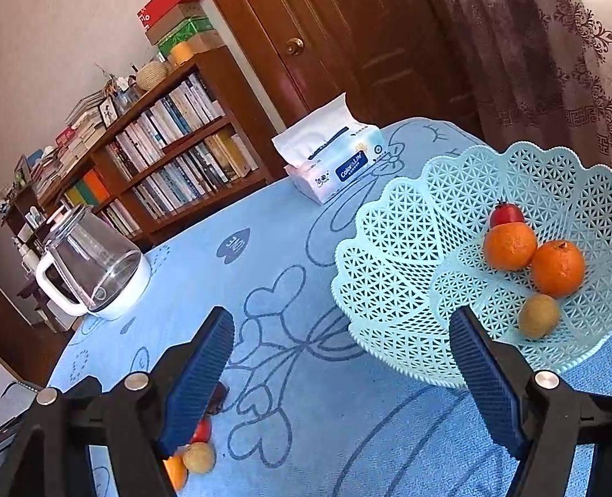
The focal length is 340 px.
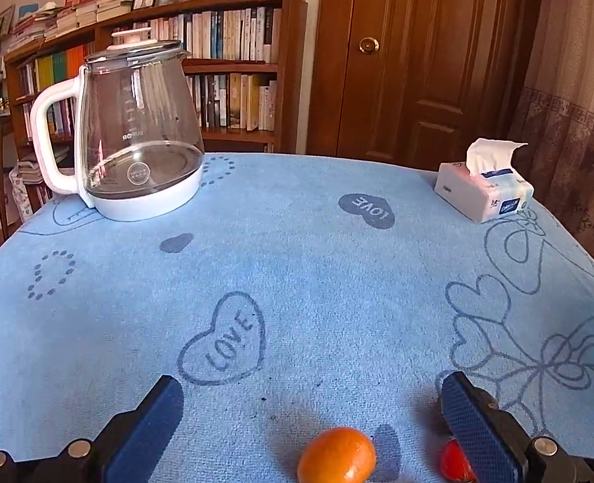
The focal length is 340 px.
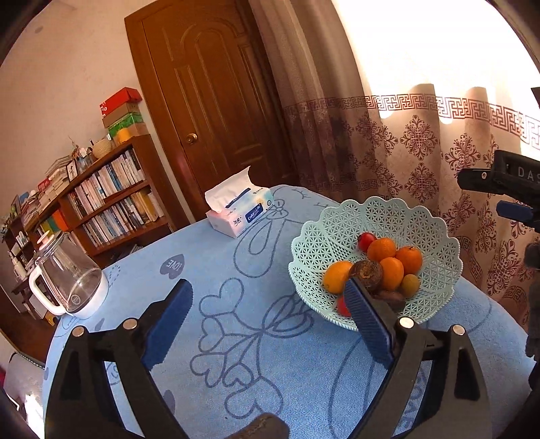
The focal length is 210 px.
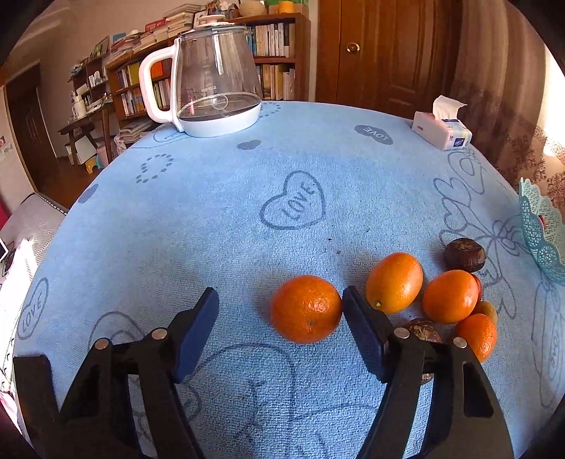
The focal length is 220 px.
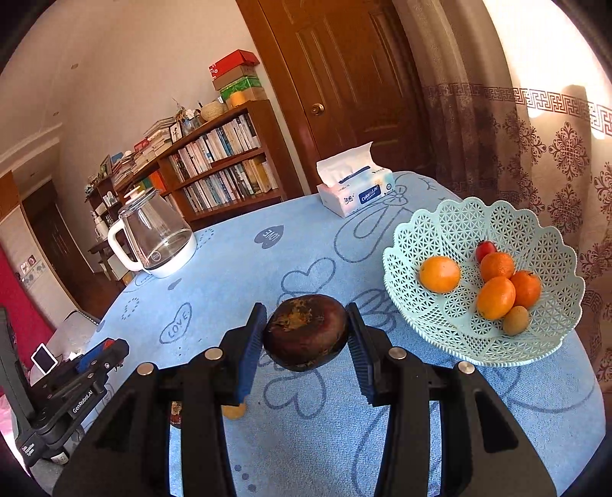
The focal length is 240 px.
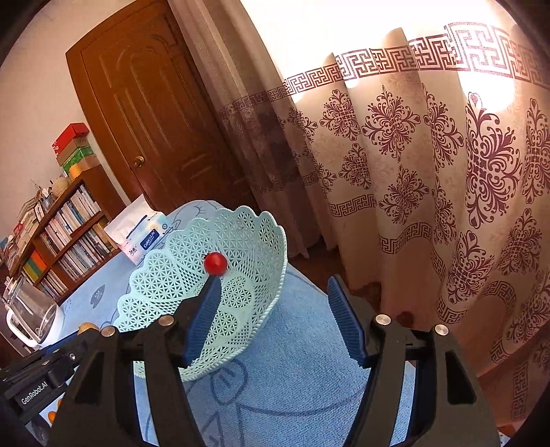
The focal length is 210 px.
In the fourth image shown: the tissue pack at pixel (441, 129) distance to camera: 0.287 meters
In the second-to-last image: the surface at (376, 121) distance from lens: 1.096 meters
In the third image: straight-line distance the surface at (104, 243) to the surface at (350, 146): 1.704 meters
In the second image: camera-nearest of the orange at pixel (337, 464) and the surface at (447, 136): the orange at pixel (337, 464)
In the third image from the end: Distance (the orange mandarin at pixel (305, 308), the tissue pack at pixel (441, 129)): 0.414 meters
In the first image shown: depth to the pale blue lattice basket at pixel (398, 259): 0.269 meters
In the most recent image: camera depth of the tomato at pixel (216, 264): 0.244 meters
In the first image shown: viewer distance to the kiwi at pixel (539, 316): 0.165 meters
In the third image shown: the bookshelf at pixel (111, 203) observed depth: 1.041 meters
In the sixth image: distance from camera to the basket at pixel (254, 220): 0.241 meters
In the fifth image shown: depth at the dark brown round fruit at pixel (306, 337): 0.094 meters
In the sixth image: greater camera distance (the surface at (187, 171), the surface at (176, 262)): the surface at (187, 171)
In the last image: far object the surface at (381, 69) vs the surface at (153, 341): the surface at (381, 69)
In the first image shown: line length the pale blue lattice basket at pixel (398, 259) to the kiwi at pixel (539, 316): 0.125 meters
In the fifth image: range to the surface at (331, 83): 1.030 meters
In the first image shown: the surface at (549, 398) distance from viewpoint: 0.060 meters
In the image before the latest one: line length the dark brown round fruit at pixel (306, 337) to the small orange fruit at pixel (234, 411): 0.147 meters
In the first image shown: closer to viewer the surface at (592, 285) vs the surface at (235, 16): the surface at (592, 285)
